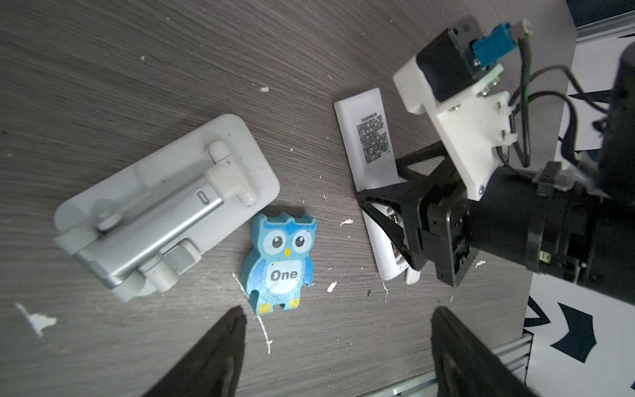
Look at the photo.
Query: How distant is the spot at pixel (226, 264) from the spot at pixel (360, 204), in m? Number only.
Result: 0.123
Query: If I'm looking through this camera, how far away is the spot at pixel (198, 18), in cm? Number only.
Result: 15.8
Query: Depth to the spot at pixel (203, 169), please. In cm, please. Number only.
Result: 15.7
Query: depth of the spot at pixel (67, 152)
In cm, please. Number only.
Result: 14.1
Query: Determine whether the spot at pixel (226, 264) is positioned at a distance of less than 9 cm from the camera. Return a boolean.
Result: false
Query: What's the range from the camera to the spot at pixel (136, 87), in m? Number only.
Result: 0.150
